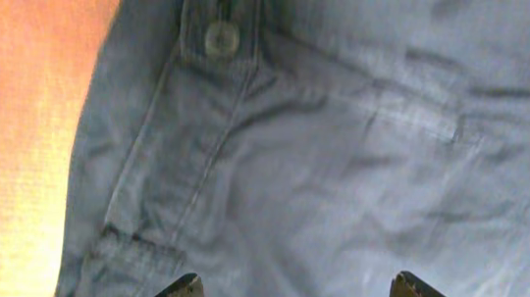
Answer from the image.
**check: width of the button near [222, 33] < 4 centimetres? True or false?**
True

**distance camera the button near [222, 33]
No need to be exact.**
About 17 centimetres

